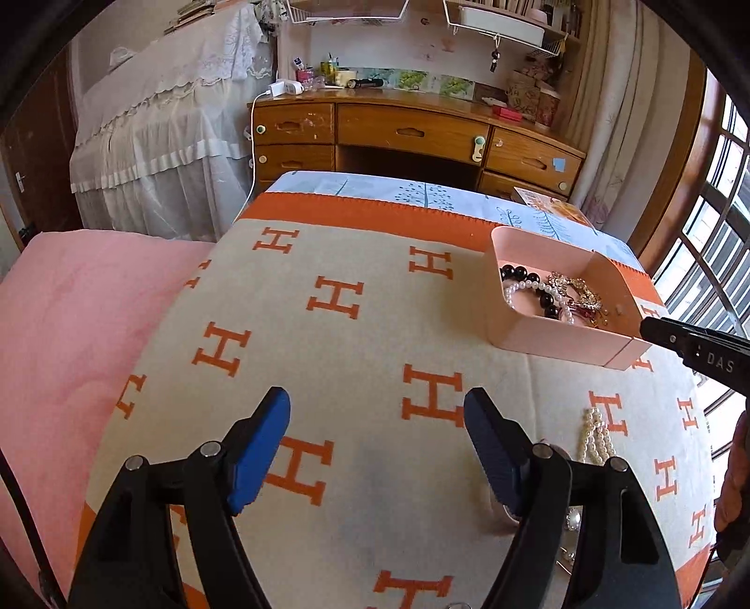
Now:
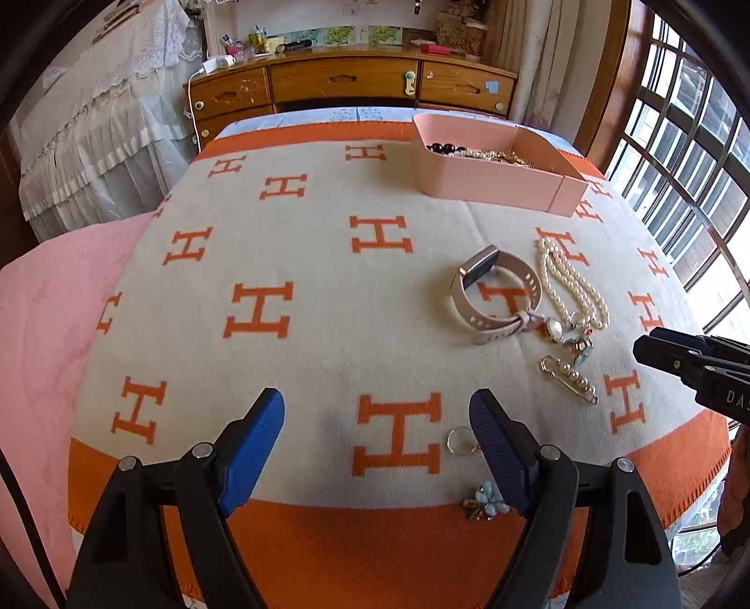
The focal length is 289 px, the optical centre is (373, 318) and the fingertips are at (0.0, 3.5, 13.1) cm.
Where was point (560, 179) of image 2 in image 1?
[628, 341]
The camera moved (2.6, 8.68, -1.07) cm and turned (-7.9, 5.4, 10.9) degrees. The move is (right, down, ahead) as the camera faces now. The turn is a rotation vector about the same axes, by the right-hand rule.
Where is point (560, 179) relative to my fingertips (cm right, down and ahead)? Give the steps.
Match in image 1: (628, 341)
Lens distortion: too large to triangulate
Estimated depth ~ 21.4 cm
Right of the camera ~ 18.3 cm
Down from the camera ~ -13.5 cm
From the fingertips = (right, down, depth) - fingertips = (18.3, -13.5, 21.4) - (0.0, 3.5, 13.1) = (18.3, -17.0, 8.3) cm
Between the fingers? no
